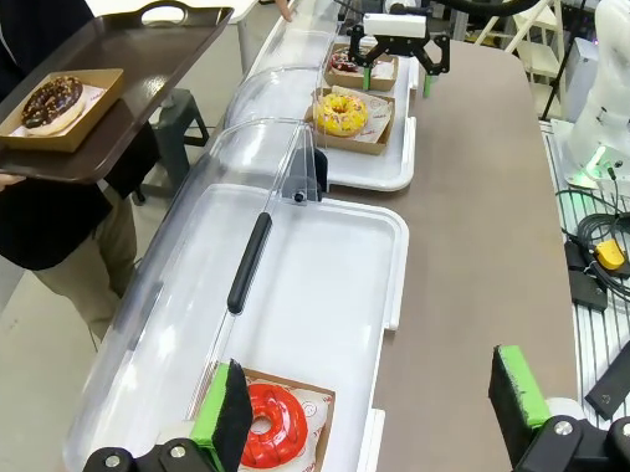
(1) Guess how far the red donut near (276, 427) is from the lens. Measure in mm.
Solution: 429mm.
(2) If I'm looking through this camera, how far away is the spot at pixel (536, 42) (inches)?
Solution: 76.5in.
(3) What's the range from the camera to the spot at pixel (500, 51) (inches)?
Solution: 37.8in.
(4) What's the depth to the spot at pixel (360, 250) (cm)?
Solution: 60.0cm.
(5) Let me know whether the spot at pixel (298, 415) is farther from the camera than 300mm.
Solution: Yes.
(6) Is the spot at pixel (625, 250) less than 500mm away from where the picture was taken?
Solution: No.
